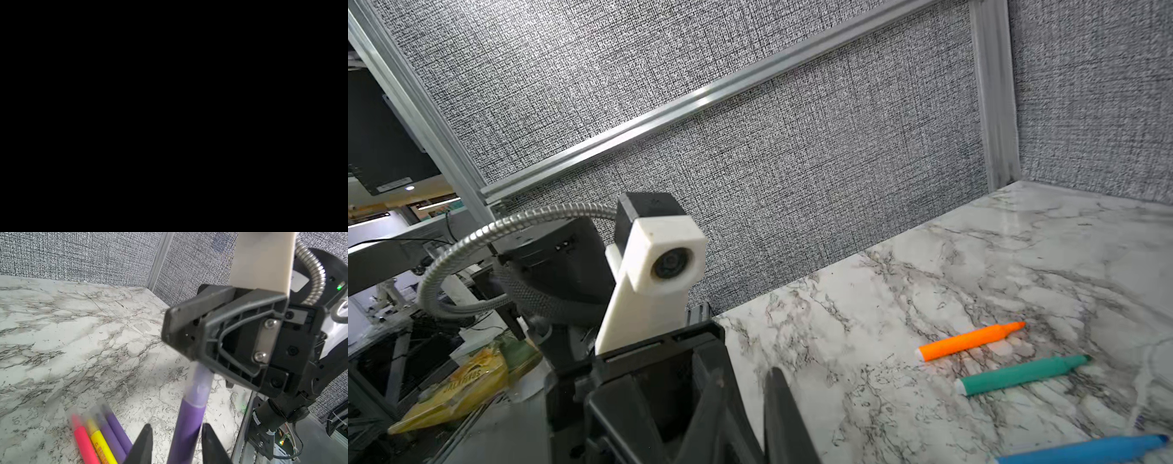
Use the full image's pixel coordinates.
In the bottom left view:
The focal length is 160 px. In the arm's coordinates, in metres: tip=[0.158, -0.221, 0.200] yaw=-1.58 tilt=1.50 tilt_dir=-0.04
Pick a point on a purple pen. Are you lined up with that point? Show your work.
Purple pen: at (185, 432)
Going straight down, the gripper lands at: (175, 430)
Gap right in the picture ≈ 0.000 m
Gap up in the picture ≈ -0.006 m
Picture right, in the arm's axes = (cos(yaw), sin(yaw)) = (cos(-1.58), sin(-1.58)) = (-0.009, -1.000)
Picture up, in the arm's axes = (-sin(yaw), cos(yaw)) = (1.000, -0.009)
Move = gap right × picture right + gap up × picture up = 0.000 × (-0.009, -1.000) + (-0.006) × (1.000, -0.009) = (-0.006, 0.000) m
Target = tip + move = (0.158, -0.221) + (-0.006, 0.000) = (0.152, -0.221) m
Length of the move = √((-0.006)² + 0.000²) = 0.006 m
Lined up (within 0.02 m)? 0.006 < 0.02, so yes
